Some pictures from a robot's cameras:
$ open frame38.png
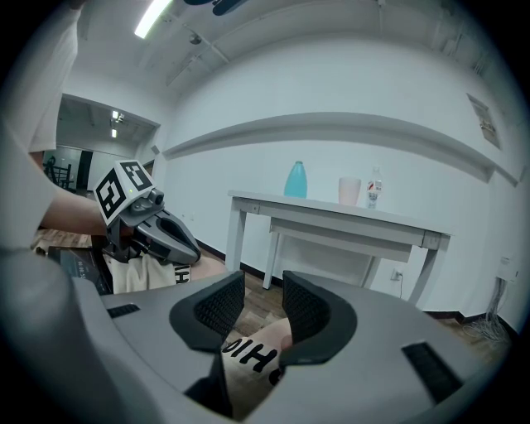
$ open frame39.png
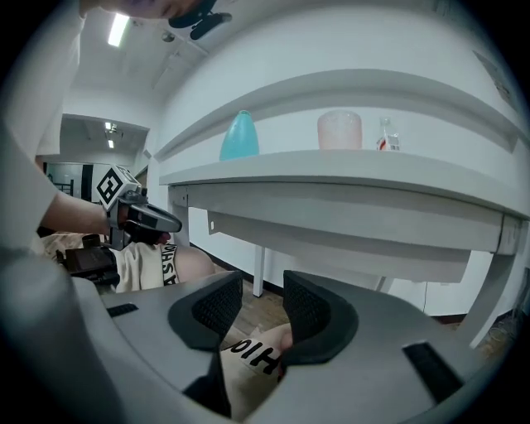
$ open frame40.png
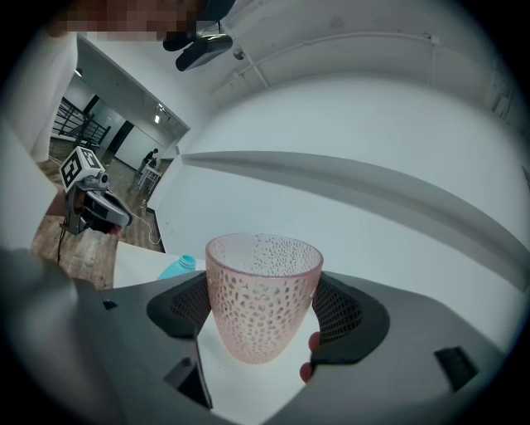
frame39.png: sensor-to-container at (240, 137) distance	8.3 inches
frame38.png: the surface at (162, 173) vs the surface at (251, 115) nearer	the surface at (251, 115)
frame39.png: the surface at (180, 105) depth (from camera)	56.1 inches
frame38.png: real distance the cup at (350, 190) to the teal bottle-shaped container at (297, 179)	7.2 inches
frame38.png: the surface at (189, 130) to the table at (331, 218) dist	93.2 inches
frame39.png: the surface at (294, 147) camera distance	29.1 inches
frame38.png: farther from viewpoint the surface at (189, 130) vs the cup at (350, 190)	the surface at (189, 130)
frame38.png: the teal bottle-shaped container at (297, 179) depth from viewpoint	16.4 inches
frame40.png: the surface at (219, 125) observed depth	73.5 inches
